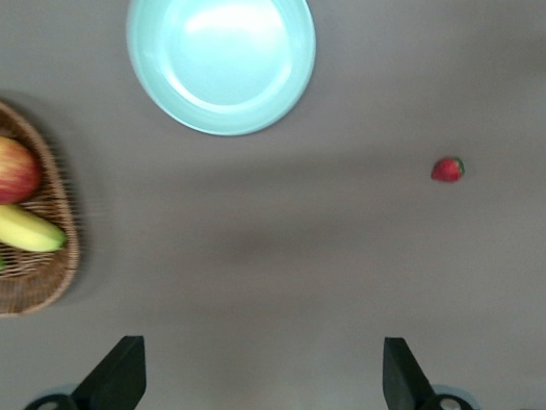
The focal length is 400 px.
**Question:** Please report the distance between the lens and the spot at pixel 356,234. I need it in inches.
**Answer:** About 20.7in

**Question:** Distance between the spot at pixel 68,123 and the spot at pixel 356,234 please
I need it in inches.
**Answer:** About 14.9in

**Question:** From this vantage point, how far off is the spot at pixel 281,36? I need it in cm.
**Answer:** About 44.6cm

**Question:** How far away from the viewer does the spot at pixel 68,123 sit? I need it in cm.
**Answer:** About 48.2cm

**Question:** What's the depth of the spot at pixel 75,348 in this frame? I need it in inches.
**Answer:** About 22.7in

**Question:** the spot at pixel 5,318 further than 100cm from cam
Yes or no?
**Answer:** No

